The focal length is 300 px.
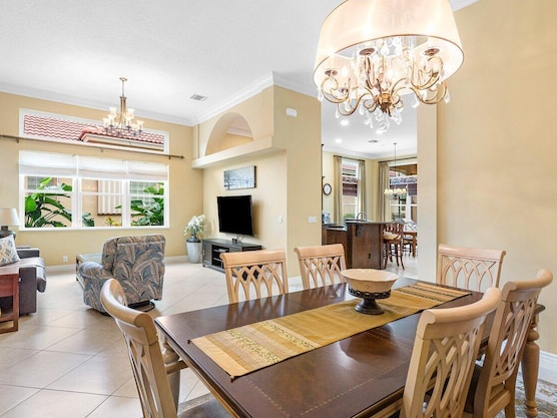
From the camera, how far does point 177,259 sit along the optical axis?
7160 mm

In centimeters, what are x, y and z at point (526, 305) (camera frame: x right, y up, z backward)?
(104, -40, -127)

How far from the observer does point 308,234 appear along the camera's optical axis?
534 cm

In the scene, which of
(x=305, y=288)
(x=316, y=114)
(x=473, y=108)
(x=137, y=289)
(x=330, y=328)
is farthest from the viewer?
(x=316, y=114)

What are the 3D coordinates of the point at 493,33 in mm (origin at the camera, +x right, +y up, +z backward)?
(1907, 1556, -2683)

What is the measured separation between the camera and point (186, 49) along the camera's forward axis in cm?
409

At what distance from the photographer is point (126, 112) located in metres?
5.07

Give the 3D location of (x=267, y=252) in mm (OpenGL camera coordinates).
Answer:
(-73, -297, -2090)

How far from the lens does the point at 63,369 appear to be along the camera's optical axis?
2385 millimetres

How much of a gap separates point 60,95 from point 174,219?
3.26 m

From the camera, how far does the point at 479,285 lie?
2.17m

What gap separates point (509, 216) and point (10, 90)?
756cm

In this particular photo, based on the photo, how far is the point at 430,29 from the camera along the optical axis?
1601 millimetres

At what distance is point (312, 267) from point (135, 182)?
5901mm

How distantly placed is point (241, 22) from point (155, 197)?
4923 millimetres

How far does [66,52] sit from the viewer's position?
13.6 ft

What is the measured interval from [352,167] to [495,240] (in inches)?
326

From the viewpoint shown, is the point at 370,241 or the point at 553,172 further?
the point at 370,241

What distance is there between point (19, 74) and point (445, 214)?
6495 mm

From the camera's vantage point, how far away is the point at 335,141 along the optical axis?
9.02m

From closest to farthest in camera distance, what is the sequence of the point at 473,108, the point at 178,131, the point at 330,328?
the point at 330,328 < the point at 473,108 < the point at 178,131

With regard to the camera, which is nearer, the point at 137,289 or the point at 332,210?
the point at 137,289

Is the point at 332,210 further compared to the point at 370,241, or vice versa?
the point at 332,210
